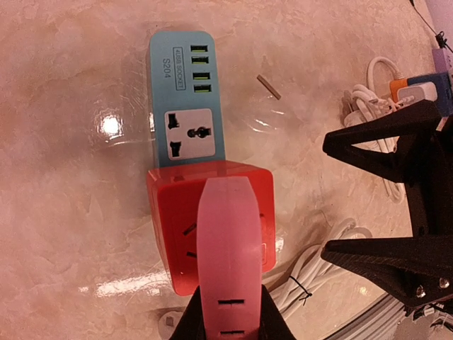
If the two objects were actually the same size, which would look smaller in the image, the white plug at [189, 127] or the red cube adapter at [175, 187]? the white plug
Should the photographer's focus distance for the white plug be set nearer or farther compared with that for the red cube adapter? farther
If the picture loses rows of pixels from its top, does the white plug outlast the red cube adapter? no
